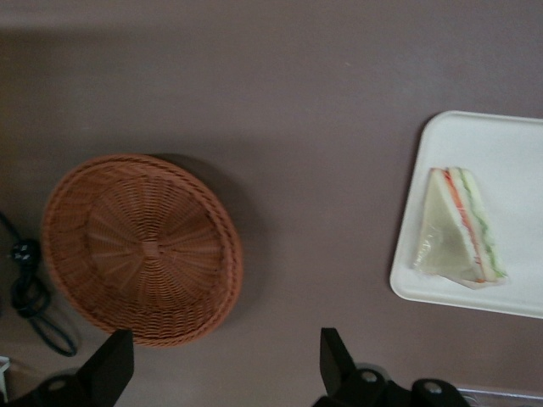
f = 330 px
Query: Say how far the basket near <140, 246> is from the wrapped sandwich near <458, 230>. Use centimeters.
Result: roughly 45.5 cm
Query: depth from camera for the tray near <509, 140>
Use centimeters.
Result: roughly 40.9 cm
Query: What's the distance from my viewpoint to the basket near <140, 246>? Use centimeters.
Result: roughly 49.6 cm
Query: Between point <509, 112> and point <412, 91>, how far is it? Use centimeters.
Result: roughly 12.0 cm
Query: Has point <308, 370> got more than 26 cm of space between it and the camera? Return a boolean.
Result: true
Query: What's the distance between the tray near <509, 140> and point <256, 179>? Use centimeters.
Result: roughly 32.6 cm
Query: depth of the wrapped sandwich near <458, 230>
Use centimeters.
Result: roughly 44.2 cm
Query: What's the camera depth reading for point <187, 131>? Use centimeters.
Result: roughly 45.2 cm
